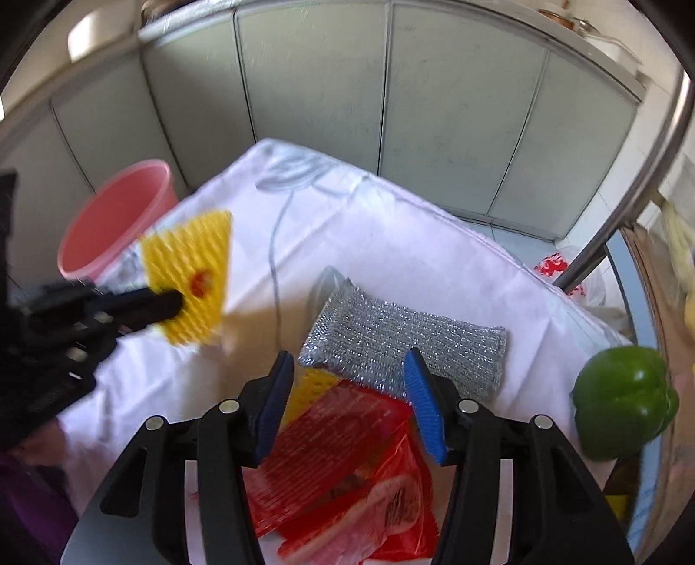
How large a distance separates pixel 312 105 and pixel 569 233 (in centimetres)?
101.5

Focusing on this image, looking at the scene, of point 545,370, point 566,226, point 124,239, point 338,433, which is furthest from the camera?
point 566,226

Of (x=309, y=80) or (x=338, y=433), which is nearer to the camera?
(x=338, y=433)

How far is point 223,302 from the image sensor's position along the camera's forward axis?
0.152 metres

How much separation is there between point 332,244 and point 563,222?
0.992m

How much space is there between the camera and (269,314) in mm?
187

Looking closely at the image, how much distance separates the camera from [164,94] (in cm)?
55.1

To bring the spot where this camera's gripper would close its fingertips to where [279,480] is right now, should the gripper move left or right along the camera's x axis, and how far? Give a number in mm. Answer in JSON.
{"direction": "left", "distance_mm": 35}

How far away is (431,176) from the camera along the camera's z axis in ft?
2.482

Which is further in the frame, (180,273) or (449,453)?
(180,273)

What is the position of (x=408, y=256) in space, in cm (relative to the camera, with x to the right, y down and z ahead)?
(4.7, -2.5, 21.0)

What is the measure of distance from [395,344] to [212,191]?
0.246 meters

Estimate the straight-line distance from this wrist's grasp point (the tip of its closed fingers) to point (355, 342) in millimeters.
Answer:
9

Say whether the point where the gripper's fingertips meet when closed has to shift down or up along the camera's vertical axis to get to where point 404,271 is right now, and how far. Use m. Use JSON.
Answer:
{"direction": "up", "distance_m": 0.049}

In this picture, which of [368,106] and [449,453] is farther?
[368,106]

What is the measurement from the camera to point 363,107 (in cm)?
60.0

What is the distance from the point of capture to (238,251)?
0.216 m

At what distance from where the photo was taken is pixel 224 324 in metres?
0.181

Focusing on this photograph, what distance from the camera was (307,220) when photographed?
0.764 feet

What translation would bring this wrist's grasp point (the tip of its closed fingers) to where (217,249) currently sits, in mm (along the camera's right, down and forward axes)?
(-75, -58, 8)

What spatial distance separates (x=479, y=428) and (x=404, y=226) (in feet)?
0.601

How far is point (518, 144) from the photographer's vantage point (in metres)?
0.572

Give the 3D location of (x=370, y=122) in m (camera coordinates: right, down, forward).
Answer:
(0.061, -0.454, 0.637)

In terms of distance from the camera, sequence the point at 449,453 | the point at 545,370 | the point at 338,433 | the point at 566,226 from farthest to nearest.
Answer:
the point at 566,226
the point at 545,370
the point at 338,433
the point at 449,453

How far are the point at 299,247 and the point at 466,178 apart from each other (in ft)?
2.372

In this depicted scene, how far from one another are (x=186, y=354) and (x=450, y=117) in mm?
753

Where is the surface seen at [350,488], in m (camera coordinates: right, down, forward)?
(0.001, 0.097, 0.102)
